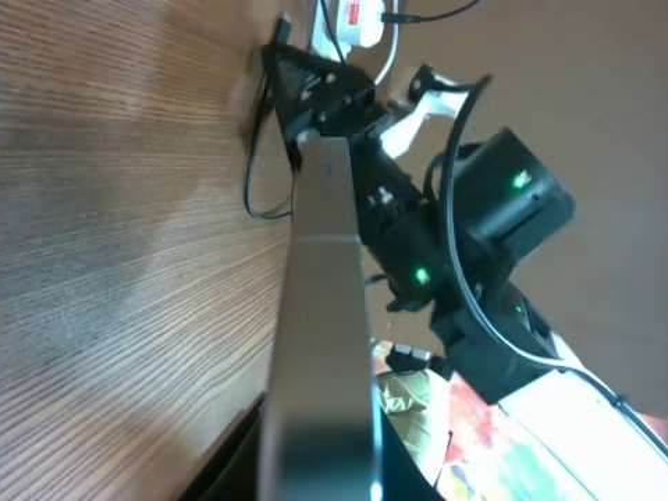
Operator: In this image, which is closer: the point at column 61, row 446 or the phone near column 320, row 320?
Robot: From the camera's viewpoint, the closer of the point at column 61, row 446 and the phone near column 320, row 320 is the phone near column 320, row 320.
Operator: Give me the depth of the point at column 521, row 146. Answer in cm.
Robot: The depth of the point at column 521, row 146 is 27.0 cm.
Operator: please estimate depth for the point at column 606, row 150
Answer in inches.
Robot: The camera sees the point at column 606, row 150 at a depth of 29.8 in.
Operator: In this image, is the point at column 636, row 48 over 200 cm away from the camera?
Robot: No.
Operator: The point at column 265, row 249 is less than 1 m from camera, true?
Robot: Yes.
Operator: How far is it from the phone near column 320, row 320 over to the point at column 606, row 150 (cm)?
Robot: The 3D distance between the phone near column 320, row 320 and the point at column 606, row 150 comes to 83.7 cm.
